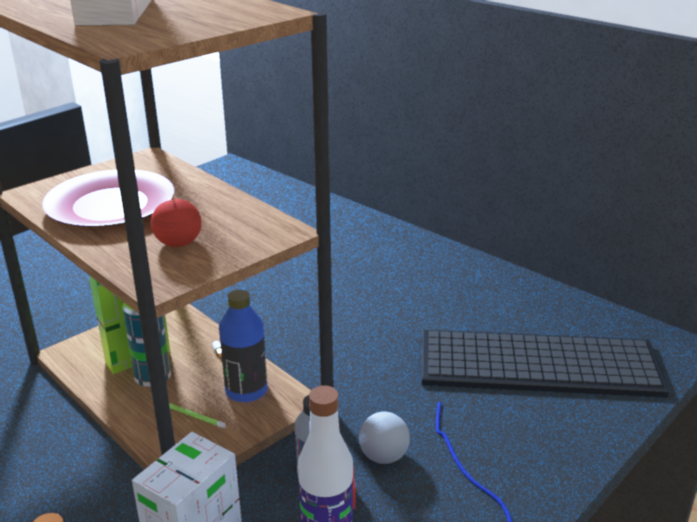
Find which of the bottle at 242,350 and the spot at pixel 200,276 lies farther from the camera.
bottle at 242,350
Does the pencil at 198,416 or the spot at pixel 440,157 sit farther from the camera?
spot at pixel 440,157
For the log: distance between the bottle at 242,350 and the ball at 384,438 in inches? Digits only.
9.1
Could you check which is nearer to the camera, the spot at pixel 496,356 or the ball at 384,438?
ball at 384,438
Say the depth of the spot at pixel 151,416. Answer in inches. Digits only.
45.7
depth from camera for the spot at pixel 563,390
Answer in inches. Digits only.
48.1
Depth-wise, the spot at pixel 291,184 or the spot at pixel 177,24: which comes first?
spot at pixel 177,24
